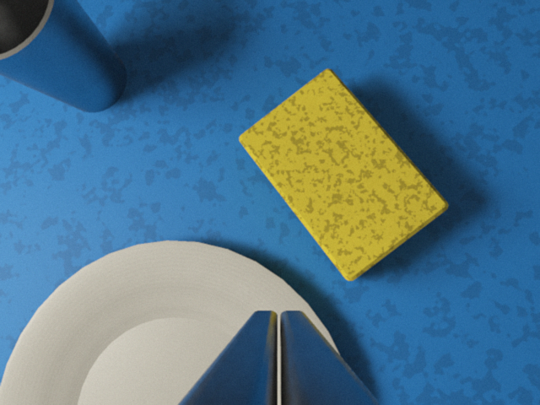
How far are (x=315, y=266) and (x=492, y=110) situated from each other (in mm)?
152

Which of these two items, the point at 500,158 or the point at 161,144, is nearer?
the point at 500,158

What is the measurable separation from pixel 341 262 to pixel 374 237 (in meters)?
0.023

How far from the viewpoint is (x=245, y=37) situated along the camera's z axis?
1.080 ft

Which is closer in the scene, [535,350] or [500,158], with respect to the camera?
[535,350]

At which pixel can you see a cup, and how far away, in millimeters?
(59,53), 255 millimeters

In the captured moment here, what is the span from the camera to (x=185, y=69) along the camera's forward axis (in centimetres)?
33.2

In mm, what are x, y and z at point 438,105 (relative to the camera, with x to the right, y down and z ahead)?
(111, -64, 300)

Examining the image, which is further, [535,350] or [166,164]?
[166,164]

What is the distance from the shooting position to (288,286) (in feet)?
0.920

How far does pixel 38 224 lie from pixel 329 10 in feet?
0.852

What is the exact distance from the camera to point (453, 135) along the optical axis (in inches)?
11.65

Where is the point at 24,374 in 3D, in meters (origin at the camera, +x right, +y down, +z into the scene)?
(-0.161, 0.113, 0.299)

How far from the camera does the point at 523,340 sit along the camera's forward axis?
271mm

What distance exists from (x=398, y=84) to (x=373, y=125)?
0.199 feet

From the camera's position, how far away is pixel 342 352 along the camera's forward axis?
28.5 centimetres

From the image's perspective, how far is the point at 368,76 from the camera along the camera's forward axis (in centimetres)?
31.1

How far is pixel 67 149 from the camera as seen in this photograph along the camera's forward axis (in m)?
0.336

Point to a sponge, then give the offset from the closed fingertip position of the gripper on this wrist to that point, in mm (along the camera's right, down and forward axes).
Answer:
(342, 175), offset (39, -46, 148)
